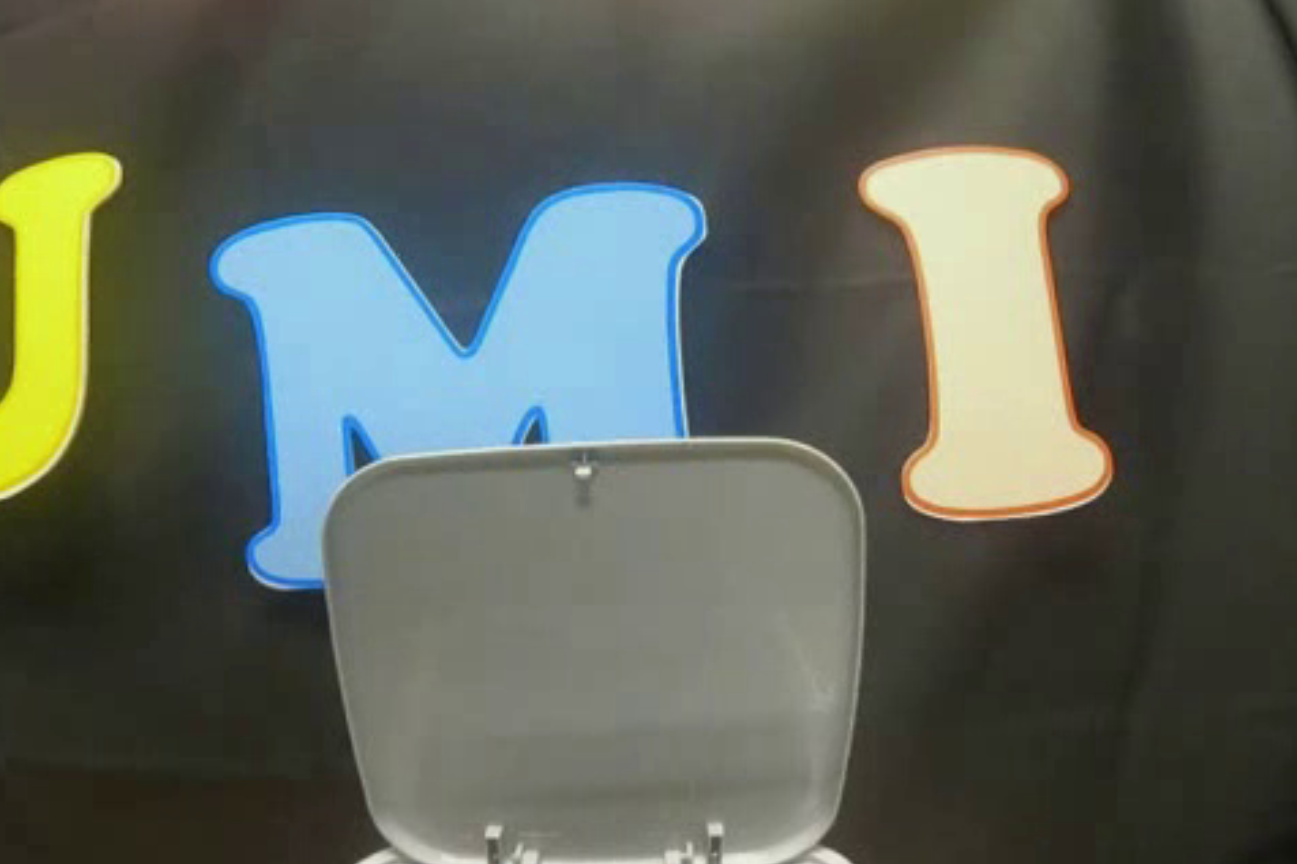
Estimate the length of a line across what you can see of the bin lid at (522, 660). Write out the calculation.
Physical size: about 18.8 cm
Opposite edges: (338, 665), (859, 652)
Size in pixels = sqrt((859 - 338)^2 + (665 - 652)^2) = 521 px
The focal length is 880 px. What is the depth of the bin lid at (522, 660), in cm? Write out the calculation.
Depth = focal length * physical size / size in pixels = 880 * 18.8 / 521 = 31.8 cm
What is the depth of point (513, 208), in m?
0.56
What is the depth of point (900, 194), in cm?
54.5
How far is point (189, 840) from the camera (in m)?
0.62
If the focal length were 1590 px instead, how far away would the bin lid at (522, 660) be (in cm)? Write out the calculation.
Depth = focal length * physical size / size in pixels = 1590 * 18.8 / 521 = 57.4 cm
